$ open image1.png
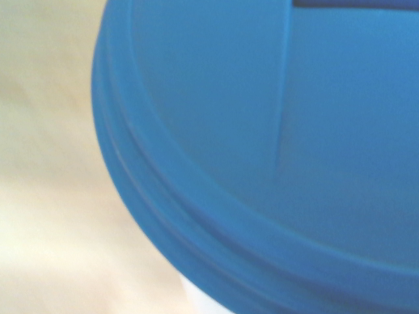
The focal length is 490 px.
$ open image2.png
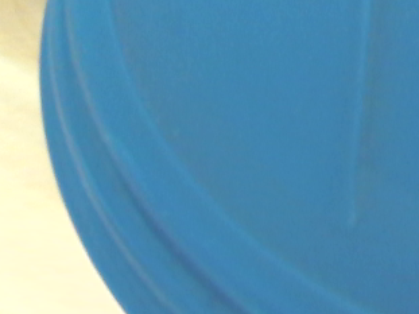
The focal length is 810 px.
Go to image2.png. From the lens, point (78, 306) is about 0.38 meters away.
